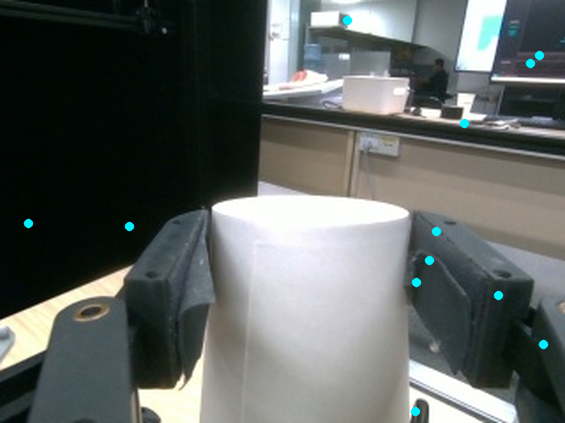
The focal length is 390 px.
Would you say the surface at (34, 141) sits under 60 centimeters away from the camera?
no
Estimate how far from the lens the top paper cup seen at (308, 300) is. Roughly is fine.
8 centimeters
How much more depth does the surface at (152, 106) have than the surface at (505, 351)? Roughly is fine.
128 centimeters
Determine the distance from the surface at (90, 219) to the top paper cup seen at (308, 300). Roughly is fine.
139 centimeters
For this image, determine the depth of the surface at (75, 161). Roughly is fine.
121 centimeters
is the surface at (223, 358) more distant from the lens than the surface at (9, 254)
no
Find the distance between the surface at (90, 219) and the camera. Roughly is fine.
130 centimeters
